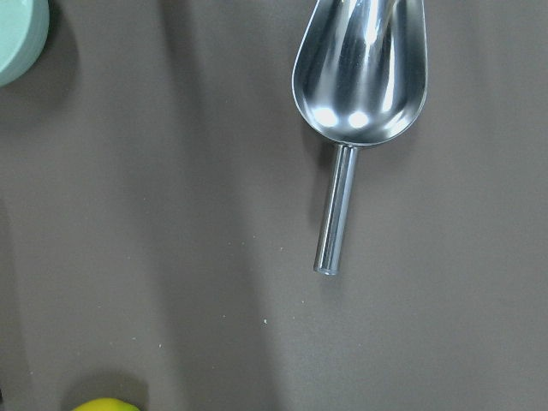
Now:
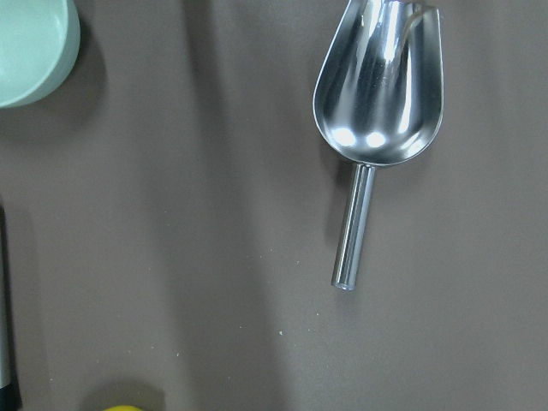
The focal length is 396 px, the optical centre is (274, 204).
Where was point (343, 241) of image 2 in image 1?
[326, 224]
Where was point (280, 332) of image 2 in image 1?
[265, 321]
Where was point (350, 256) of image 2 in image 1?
[333, 239]
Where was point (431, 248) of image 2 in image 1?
[417, 232]
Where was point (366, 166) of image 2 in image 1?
[349, 146]
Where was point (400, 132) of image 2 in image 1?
[383, 111]
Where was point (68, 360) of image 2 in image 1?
[48, 353]
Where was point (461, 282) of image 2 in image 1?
[448, 266]
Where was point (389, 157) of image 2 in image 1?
[372, 136]
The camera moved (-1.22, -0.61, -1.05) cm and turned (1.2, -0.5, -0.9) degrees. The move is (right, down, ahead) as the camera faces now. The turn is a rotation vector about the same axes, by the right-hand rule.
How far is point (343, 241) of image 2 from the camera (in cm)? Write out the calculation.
Match in image 1: (326, 224)
Lens distortion: small
Corrected for the turn = (326, 224) rotated by (-1.2, 0.5, 0.9) degrees = (329, 233)
Shift in x = 329 − 343 = -14 px
Pixels from centre = 329 − 274 = 55 px
Depth = (focal length × move right − pixels from centre × move ahead) ÷ shift = (396 × (-1.22) − 55 × (-1.05)) ÷ (-14) = (-483.12 − (-57.75)) ÷ (-14) = -425.37 ÷ (-14) = 30.4 cm
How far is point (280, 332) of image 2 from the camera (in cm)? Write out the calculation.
Match in image 1: (265, 321)
Lens distortion: small
Corrected for the turn = (265, 321) rotated by (-1.2, 0.5, 0.9) degrees = (266, 330)
Shift in x = 266 − 280 = -14 px
Pixels from centre = 266 − 274 = -8 px
Depth = (focal length × move right − pixels from centre × move ahead) ÷ shift = (396 × (-1.22) − (-8) × (-1.05)) ÷ (-14) = (-483.12 − 8.4) ÷ (-14) = -491.52 ÷ (-14) = 35.1 cm
